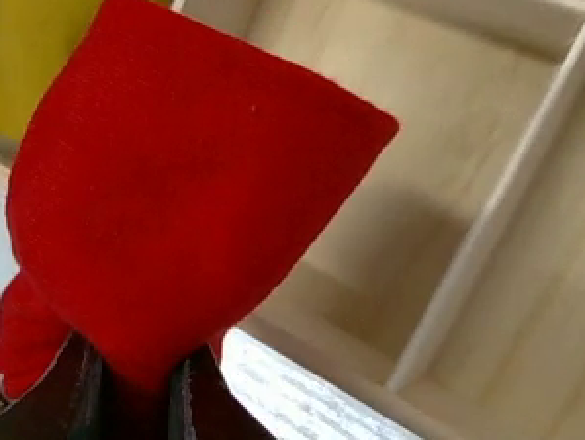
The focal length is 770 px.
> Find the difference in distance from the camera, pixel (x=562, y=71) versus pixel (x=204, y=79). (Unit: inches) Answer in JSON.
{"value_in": 2.9}
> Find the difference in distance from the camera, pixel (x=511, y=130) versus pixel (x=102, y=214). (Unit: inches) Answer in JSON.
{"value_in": 4.9}
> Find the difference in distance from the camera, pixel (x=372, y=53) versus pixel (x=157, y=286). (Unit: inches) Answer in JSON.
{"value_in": 5.5}
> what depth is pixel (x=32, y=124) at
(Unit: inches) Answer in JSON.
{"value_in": 5.1}
